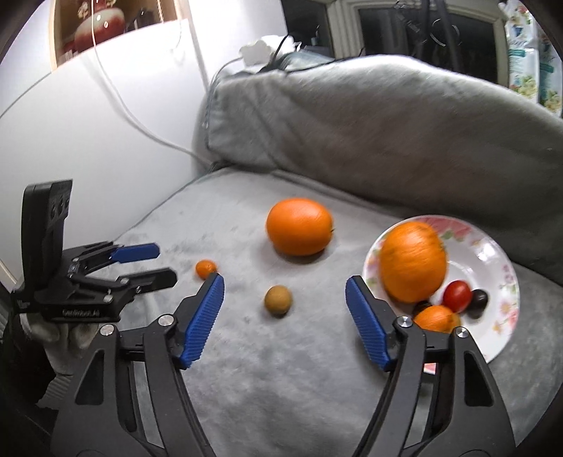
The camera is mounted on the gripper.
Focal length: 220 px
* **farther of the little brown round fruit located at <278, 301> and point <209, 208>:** point <209, 208>
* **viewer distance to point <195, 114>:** 41.1 cm
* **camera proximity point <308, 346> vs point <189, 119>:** point <308, 346>
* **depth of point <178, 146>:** 41.0 cm
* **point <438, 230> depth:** 20.3 cm
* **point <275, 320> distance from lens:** 19.2 cm
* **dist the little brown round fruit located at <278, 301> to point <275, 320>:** 2.3 cm
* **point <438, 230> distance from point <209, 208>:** 34.8 cm
